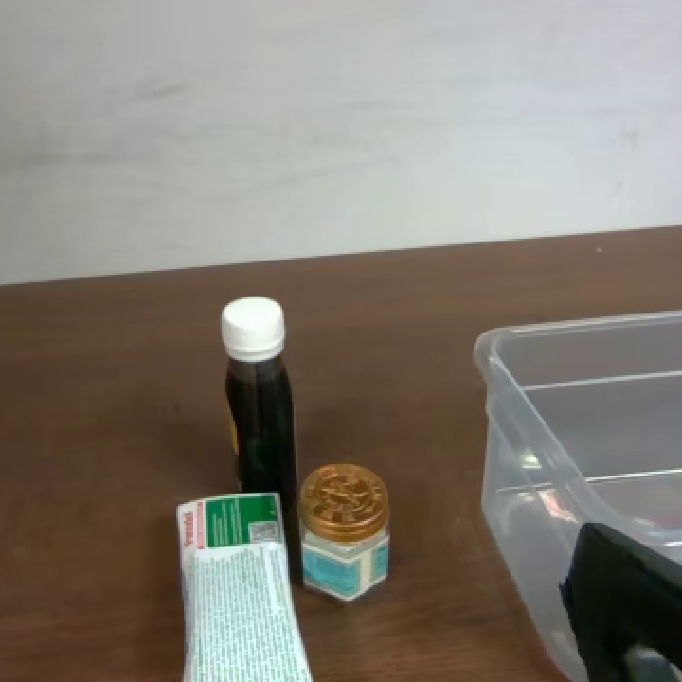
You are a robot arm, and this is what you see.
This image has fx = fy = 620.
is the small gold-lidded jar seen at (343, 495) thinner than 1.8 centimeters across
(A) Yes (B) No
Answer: (B)
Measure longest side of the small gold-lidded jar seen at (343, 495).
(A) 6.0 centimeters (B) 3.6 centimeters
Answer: (A)
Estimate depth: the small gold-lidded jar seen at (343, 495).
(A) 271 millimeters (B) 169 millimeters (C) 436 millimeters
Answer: (A)
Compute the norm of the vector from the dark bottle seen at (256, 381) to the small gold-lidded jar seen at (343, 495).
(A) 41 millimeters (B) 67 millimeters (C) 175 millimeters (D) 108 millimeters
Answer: (B)
